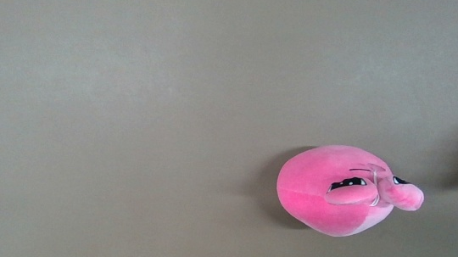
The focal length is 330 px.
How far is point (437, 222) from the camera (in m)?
0.599
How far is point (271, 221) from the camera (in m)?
0.621
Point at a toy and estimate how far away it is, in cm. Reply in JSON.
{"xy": [337, 189], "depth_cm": 43.4}
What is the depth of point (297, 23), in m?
0.556
